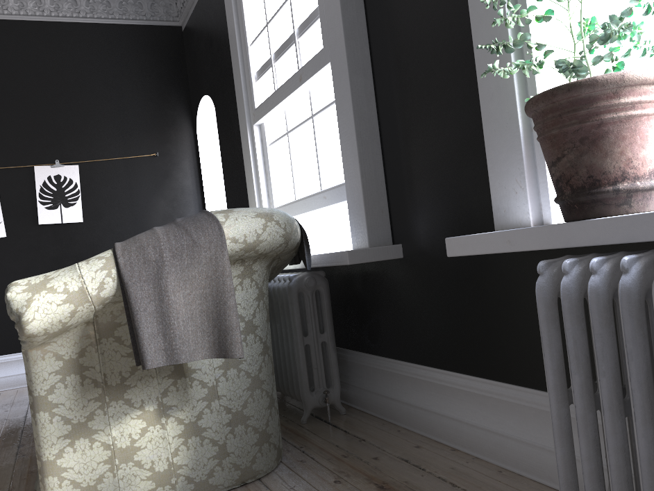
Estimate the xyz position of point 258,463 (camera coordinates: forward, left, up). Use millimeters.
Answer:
(2552, 286, -913)

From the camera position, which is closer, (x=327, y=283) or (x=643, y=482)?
(x=643, y=482)

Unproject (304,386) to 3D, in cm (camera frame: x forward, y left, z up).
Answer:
(334, 12, -77)

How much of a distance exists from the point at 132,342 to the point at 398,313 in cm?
141

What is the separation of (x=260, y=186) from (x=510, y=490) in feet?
9.46

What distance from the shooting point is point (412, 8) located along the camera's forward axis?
270 cm

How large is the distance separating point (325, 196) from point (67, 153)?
11.9 ft

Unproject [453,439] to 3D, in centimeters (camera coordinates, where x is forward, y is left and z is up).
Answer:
(266, -55, -84)

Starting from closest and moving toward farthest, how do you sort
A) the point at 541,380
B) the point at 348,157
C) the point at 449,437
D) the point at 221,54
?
the point at 541,380 < the point at 449,437 < the point at 348,157 < the point at 221,54

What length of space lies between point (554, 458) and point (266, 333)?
4.15ft

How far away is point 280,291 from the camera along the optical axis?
138 inches

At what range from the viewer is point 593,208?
1576 mm

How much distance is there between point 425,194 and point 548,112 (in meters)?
1.15

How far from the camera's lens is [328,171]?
3.58 m

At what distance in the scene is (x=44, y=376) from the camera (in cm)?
219

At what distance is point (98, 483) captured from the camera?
2.24 metres

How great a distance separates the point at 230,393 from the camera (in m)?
2.49

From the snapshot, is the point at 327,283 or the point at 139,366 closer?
the point at 139,366

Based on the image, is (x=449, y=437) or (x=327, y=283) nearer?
(x=449, y=437)

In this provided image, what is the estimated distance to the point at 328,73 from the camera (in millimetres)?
3448

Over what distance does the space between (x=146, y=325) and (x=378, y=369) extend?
1535mm

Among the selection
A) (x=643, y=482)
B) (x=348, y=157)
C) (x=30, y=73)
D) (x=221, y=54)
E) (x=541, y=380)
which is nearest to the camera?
(x=643, y=482)

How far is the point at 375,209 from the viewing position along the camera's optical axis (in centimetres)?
302
